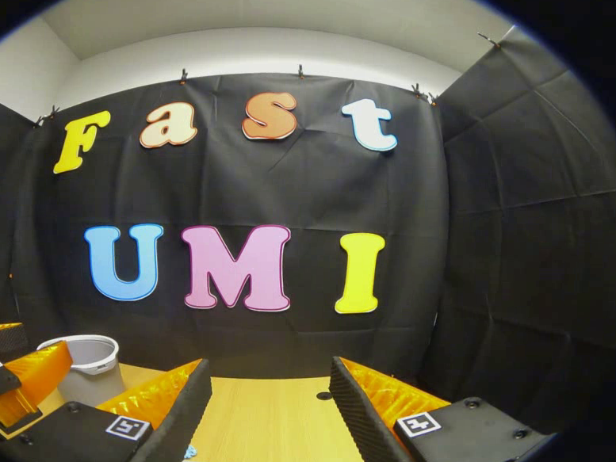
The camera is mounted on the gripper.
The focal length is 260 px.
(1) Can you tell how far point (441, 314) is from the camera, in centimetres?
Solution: 77 centimetres
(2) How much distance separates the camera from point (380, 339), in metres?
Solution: 0.76 metres
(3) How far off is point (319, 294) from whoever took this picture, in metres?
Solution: 0.74 metres
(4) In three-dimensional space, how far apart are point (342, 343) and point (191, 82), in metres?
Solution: 1.15 metres
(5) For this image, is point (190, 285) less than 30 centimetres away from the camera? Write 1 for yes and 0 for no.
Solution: 0
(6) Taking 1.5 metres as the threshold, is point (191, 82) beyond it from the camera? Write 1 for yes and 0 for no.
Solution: 0
